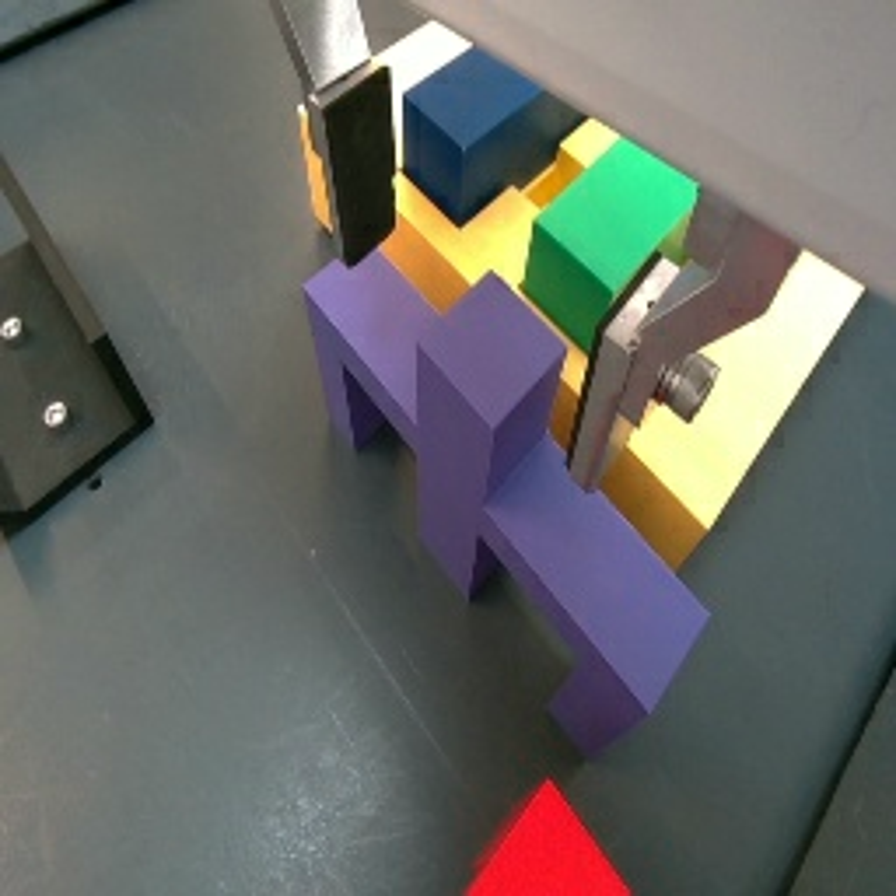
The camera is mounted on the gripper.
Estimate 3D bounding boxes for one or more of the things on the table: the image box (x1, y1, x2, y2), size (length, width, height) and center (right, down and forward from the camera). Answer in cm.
purple block: [416, 273, 564, 595]; [3.0, 3.0, 10.0]; [1.0, 0.7, 19.0] cm
purple block: [483, 438, 707, 756]; [6.2, 3.1, 6.7]; [4.0, 4.3, 18.9] cm

